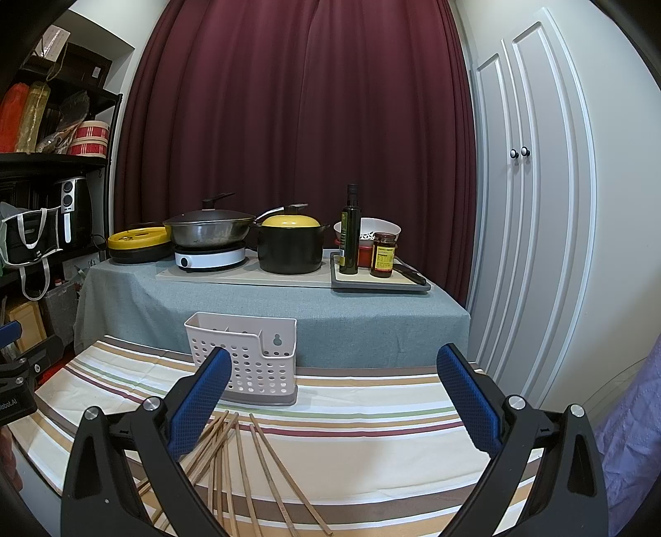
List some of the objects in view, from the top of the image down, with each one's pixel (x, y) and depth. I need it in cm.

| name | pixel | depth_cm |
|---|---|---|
| dark red curtain | [270, 103] | 94.1 |
| dark glass bottle | [351, 214] | 71.5 |
| white bowl | [369, 226] | 96.2 |
| glass jar | [384, 244] | 72.0 |
| black pot | [281, 250] | 74.6 |
| white portable stove | [234, 255] | 76.7 |
| gray tray | [398, 283] | 69.3 |
| white plastic basket | [262, 350] | 37.5 |
| wooden chopstick | [197, 472] | 23.2 |
| wooden chopstick | [218, 481] | 22.9 |

